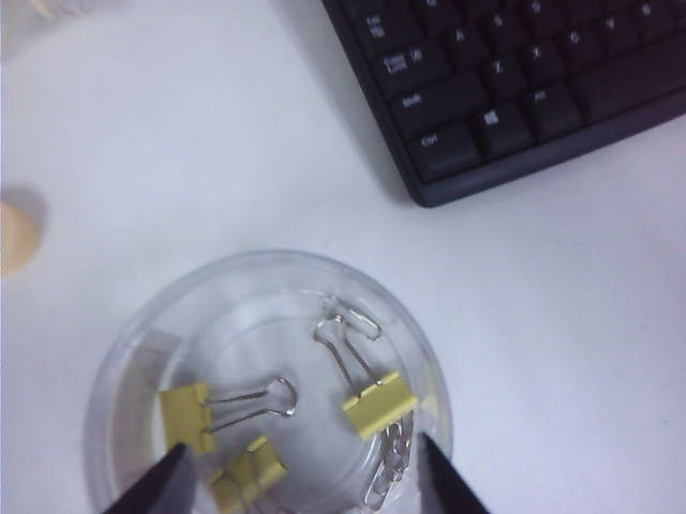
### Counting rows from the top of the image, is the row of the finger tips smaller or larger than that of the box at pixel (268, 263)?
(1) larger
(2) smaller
1

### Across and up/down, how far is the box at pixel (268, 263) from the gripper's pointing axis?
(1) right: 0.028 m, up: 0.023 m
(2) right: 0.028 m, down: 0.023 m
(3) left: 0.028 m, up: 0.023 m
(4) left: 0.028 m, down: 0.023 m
4

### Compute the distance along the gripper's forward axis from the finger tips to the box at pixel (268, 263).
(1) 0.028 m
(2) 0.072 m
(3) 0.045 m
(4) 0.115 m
4

